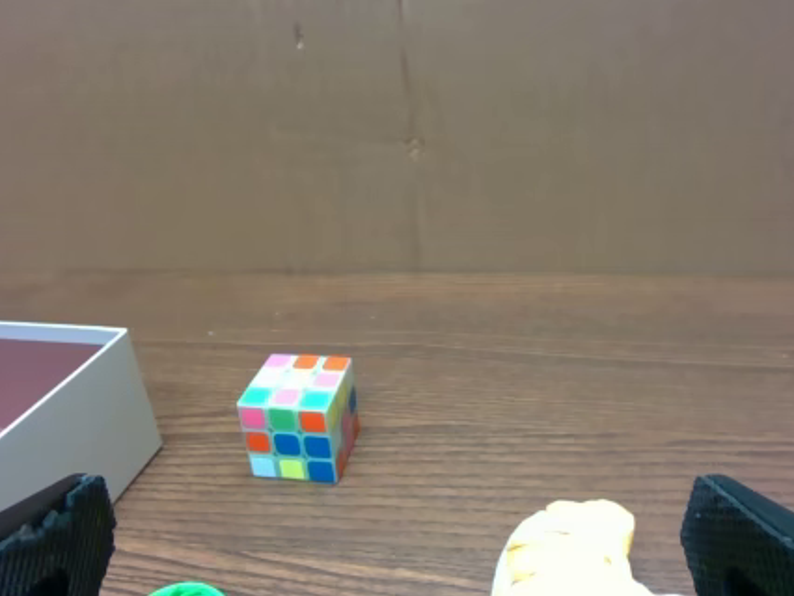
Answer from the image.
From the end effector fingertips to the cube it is 26 centimetres.
